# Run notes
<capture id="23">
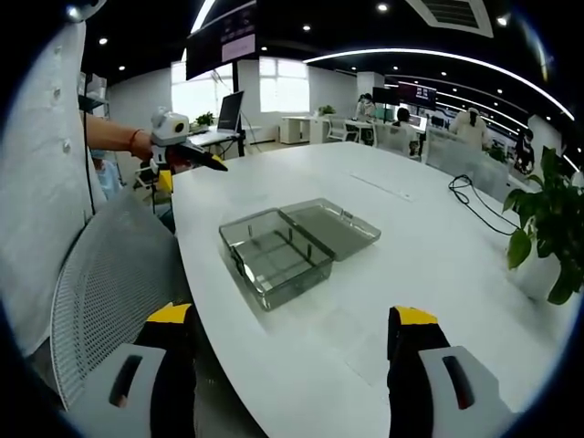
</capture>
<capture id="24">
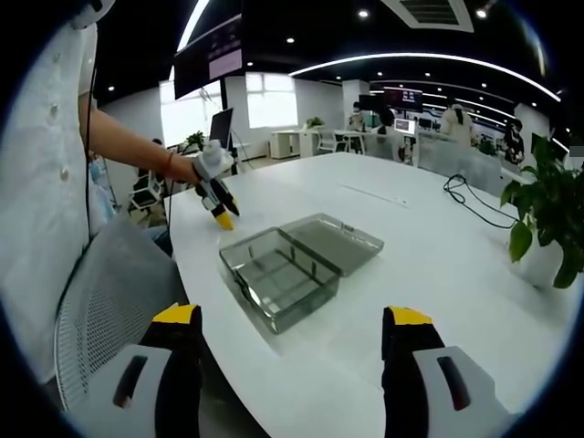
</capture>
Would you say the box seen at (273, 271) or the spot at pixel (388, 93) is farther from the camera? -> The spot at pixel (388, 93)
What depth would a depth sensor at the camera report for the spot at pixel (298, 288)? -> 27.5 cm
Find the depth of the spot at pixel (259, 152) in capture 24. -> 511.9 cm
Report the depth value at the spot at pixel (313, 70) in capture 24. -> 445.1 cm
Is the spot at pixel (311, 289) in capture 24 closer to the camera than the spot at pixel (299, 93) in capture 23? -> Yes
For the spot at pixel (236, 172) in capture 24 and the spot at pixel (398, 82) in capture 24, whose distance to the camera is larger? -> The spot at pixel (398, 82) in capture 24
